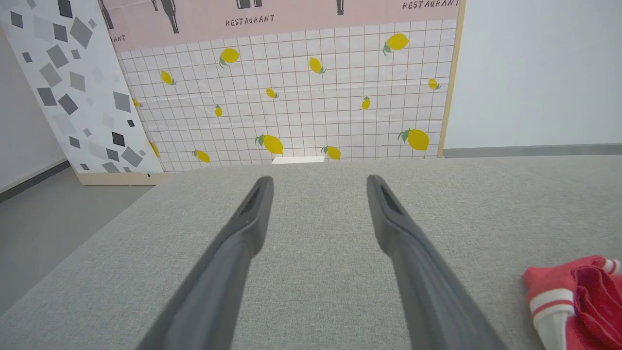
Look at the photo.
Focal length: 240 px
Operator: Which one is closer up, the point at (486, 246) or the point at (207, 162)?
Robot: The point at (486, 246)
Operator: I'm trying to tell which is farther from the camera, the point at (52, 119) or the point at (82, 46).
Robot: The point at (52, 119)
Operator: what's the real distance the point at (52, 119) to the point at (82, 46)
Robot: About 45.2 centimeters
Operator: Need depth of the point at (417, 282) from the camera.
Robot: About 6.9 centimeters
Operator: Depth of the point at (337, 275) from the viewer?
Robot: About 23.8 centimeters
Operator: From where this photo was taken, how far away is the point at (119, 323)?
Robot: About 21.6 centimeters
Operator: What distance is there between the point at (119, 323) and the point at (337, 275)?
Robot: About 21.5 centimeters
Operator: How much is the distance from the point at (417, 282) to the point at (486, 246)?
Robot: About 24.1 centimeters
